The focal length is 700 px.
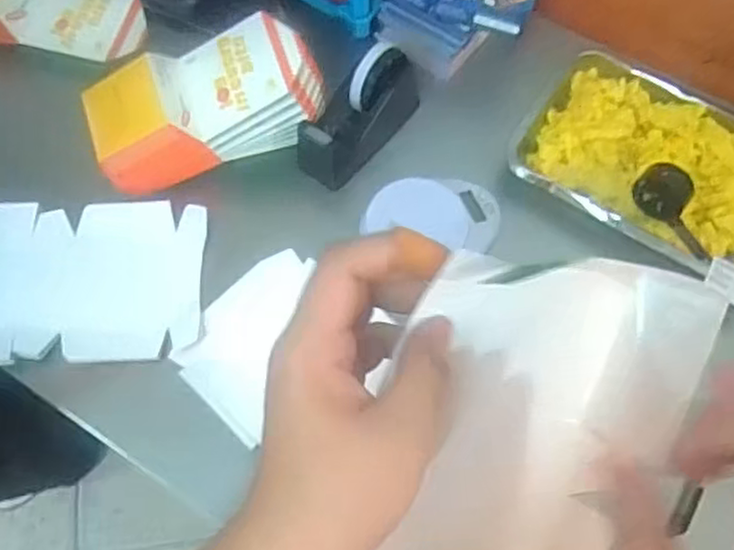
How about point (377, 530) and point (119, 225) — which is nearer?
point (377, 530)

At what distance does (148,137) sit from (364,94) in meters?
0.228

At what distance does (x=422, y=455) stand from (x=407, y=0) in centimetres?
62.3

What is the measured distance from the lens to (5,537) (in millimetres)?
1461

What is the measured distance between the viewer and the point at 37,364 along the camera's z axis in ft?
2.287

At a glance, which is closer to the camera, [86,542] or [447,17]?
[447,17]

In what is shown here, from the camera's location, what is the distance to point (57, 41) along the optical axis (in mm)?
839

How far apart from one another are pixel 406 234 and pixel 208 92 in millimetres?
533

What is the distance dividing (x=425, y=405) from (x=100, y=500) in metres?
1.400

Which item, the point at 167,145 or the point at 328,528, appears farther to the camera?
the point at 167,145

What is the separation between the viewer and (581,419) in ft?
1.280

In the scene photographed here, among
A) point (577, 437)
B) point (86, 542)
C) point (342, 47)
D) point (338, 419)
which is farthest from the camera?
point (86, 542)

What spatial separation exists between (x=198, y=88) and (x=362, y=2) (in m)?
0.208

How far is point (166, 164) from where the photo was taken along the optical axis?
739 millimetres

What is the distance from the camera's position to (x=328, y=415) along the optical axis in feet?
0.905

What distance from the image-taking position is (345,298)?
11.02 inches

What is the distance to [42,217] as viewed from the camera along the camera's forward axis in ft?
2.501

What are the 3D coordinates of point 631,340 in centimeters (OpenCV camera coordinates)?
(14.1, 3.5, 37.4)

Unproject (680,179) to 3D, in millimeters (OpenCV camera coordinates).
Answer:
(318, -97, 706)

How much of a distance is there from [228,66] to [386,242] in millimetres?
525

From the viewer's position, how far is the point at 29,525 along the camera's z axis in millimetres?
1463

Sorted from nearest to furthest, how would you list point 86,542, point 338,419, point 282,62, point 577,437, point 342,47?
point 338,419 → point 577,437 → point 282,62 → point 342,47 → point 86,542

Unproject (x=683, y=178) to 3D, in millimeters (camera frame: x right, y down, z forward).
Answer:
(320, -97, 704)
